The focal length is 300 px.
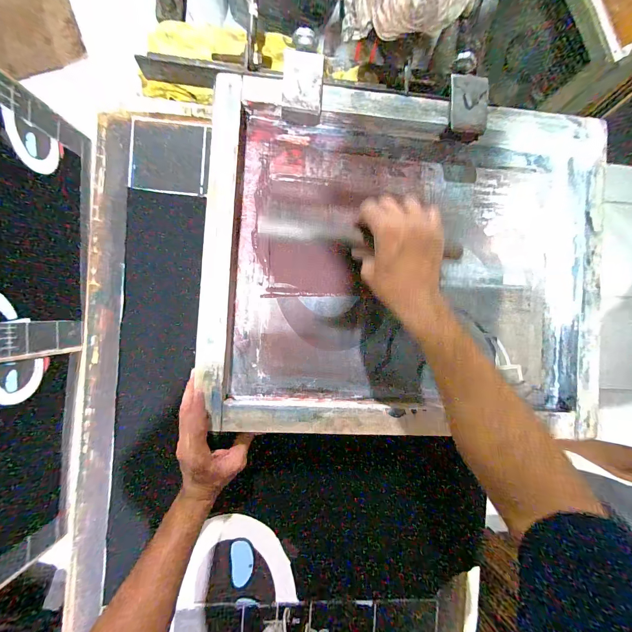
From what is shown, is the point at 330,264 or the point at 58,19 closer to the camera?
the point at 330,264

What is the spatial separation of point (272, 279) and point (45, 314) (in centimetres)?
97.8

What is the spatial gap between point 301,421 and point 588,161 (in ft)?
1.85

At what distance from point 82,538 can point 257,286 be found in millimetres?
438

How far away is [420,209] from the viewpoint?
33.9 centimetres

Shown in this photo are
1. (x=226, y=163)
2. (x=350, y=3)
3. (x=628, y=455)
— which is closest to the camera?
(x=226, y=163)

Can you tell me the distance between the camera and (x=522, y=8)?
0.83 meters

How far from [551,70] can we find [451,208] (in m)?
0.76

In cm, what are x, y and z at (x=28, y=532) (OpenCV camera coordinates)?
(-98.3, 74.2, 103.0)

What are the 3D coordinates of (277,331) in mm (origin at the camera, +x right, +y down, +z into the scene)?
(-54, 22, 429)

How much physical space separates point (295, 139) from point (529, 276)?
414 millimetres

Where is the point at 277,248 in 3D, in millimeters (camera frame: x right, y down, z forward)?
(-54, -96, 427)

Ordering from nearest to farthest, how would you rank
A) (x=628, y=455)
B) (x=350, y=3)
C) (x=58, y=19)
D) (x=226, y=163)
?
(x=226, y=163)
(x=350, y=3)
(x=628, y=455)
(x=58, y=19)

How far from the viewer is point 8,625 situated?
3.331 feet

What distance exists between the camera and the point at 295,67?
0.40m

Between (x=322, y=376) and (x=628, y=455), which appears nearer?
(x=322, y=376)

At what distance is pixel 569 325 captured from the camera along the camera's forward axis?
1.474 ft

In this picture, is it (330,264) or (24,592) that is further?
(24,592)

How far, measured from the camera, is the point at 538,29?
81.9 centimetres

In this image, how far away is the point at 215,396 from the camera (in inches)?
15.09

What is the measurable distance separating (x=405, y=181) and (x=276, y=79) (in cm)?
22.4

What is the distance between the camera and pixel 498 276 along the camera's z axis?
466 millimetres

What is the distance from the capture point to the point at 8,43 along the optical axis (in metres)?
1.06
